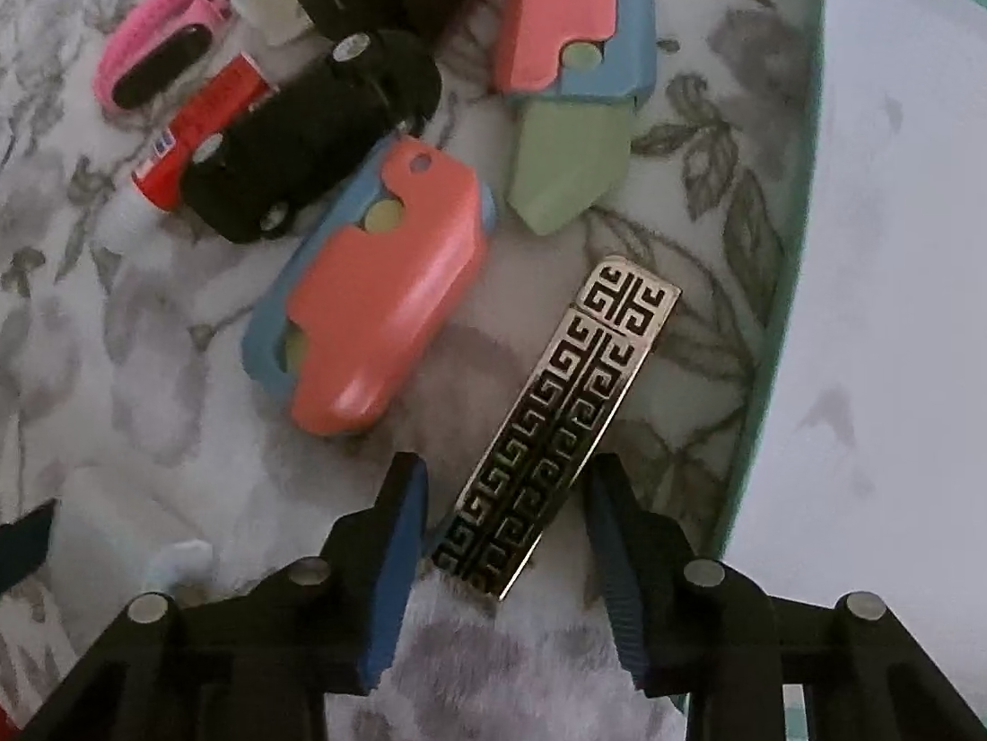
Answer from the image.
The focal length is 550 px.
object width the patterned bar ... 0.7 inches
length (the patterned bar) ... 3.0 inches
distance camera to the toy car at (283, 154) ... 5.0 inches
